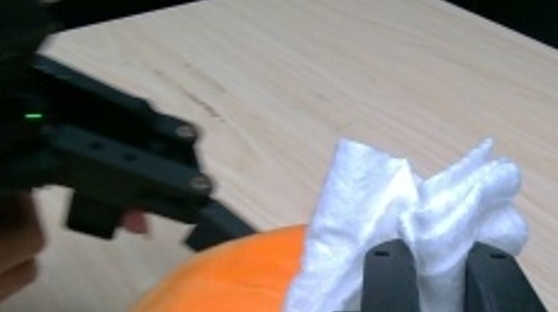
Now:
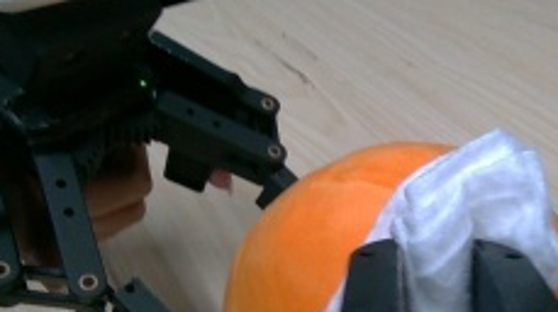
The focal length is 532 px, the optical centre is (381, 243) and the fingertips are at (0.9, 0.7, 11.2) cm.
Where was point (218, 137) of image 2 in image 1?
[131, 172]
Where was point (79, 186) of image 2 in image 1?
out of view
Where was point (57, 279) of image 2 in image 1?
out of view
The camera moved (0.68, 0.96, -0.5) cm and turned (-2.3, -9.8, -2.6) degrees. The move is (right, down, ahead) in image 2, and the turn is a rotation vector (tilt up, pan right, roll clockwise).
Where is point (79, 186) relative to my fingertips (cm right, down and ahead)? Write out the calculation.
Match in image 1: out of view, so can't triangulate
Depth by eye ≈ 16.7 cm
Right of the camera = (x - centre x) × depth / focal length = (79 - 381) × 16.7 / 532 = -9.5 cm
Down from the camera = (y - centre y) × depth / focal length = (186 - 243) × 16.7 / 532 = -1.8 cm
From the fingertips = (right, down, depth) - fingertips = (-9.5, -1.8, 16.7) - (0.9, 0.7, 11.2) = (-10.4, -2.5, 5.5) cm
Is that point where the fingertips would close? no
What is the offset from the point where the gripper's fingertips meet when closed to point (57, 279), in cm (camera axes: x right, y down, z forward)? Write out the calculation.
Match in image 1: out of view, so can't triangulate
Depth by eye ≈ 16.4 cm
Right of the camera = (x - centre x) × depth / focal length = (57 - 381) × 16.4 / 532 = -10.0 cm
Down from the camera = (y - centre y) × depth / focal length = (279 - 243) × 16.4 / 532 = 1.1 cm
From the fingertips = (right, down, depth) - fingertips = (-10.0, 1.1, 16.4) - (0.9, 0.7, 11.2) = (-10.9, 0.4, 5.2) cm
Is that point where the fingertips would close? no
